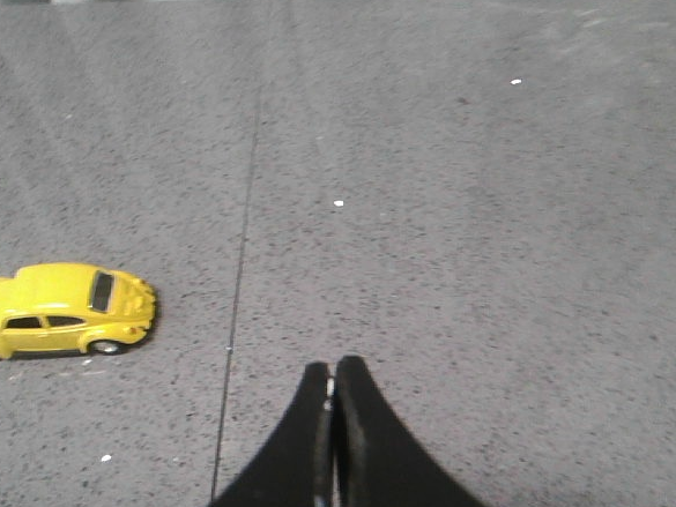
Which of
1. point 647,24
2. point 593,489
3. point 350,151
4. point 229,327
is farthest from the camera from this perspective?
point 647,24

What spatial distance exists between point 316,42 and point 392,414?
19.47 inches

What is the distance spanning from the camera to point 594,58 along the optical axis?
0.50 metres

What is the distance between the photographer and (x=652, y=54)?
502 mm

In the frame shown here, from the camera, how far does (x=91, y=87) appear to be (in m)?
0.49

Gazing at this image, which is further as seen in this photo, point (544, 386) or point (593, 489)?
point (544, 386)

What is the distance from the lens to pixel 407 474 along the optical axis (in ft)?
0.24

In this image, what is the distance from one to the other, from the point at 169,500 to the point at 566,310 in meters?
0.24

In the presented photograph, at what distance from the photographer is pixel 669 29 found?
1.738ft

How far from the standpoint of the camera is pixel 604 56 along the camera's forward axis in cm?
50.3

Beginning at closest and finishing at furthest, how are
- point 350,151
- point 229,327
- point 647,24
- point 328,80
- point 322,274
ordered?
1. point 229,327
2. point 322,274
3. point 350,151
4. point 328,80
5. point 647,24

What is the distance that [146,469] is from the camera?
0.925 feet

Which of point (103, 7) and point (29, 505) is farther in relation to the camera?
point (103, 7)

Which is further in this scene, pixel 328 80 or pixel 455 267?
pixel 328 80

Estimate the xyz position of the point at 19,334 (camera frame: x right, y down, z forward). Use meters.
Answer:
(-0.172, 0.043, 0.307)

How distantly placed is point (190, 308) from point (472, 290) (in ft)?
0.56

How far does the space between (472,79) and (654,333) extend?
0.853 feet

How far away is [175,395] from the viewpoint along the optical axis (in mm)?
307

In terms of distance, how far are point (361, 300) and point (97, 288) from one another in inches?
5.88

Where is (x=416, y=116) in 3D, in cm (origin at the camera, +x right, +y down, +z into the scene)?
(6.3, -11.0, 45.6)

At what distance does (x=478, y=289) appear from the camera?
0.35 m

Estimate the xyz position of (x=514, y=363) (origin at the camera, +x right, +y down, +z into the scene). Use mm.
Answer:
(96, 60, 314)

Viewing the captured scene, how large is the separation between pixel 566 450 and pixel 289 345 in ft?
0.50
